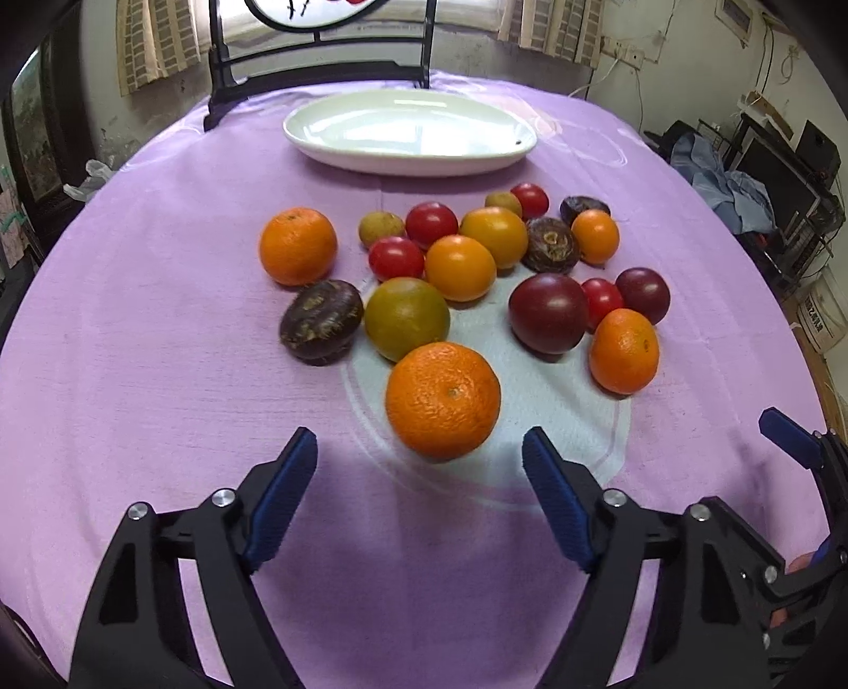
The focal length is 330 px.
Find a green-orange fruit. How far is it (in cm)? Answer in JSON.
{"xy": [406, 317], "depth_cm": 13.3}
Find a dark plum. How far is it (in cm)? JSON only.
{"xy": [548, 313], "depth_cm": 14.0}
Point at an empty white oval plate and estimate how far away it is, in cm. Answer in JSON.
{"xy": [411, 131], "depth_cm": 29.8}
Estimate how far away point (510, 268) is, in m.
0.195
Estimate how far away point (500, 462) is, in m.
0.130
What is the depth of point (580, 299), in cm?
14.2
